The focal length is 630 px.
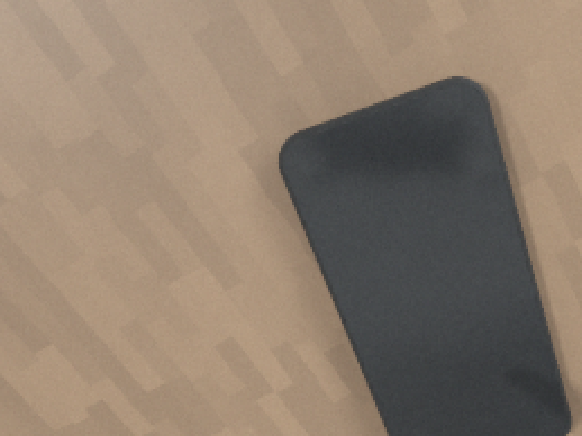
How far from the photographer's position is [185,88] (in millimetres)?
215

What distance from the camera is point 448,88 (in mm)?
197

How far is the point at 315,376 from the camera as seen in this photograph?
0.24 metres

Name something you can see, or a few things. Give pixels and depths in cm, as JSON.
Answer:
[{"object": "phone", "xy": [432, 275], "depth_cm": 21.4}]

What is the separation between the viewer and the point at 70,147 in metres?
0.23

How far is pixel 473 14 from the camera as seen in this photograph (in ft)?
0.65

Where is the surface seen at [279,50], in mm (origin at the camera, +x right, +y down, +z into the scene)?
(-2, -51, 208)

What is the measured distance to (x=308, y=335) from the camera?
235 millimetres

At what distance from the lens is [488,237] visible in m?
0.21

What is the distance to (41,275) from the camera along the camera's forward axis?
0.786 feet

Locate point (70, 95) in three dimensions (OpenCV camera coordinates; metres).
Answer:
(-0.068, -0.037, 0.220)
